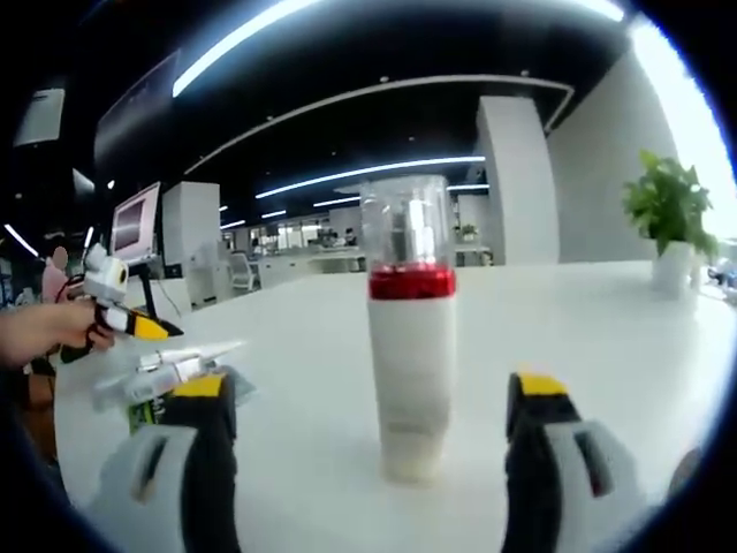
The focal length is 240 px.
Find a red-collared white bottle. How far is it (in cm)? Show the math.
Location: (408, 242)
Edge pixels: (371, 332), (455, 326)
Apparent span = √((455 − 371)² + (332 − 326)²) = 84 px
Physical span ≈ 3.5 cm
Distance = focal length × physical span ÷ apparent span = 240 × 3.5 ÷ 84 = 10.0 cm
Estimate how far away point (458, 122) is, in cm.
283.5
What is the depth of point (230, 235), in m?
4.943
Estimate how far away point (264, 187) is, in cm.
444.7
